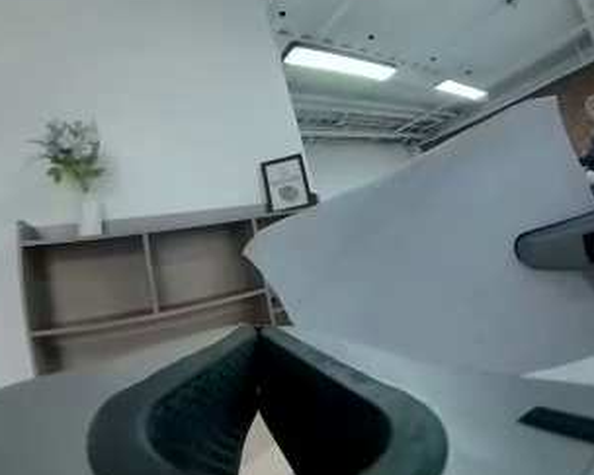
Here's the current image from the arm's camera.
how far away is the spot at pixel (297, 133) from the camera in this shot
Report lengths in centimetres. Roughly 125.1 centimetres.
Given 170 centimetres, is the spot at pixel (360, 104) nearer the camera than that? no
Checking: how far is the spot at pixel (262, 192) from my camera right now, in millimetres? It's 1110 millimetres away.
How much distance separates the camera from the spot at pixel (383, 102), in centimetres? Close to 447.4 centimetres.
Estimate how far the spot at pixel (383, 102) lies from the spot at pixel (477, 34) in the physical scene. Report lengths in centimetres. 178.6 centimetres
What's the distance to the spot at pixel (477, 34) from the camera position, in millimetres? 2991 millimetres.
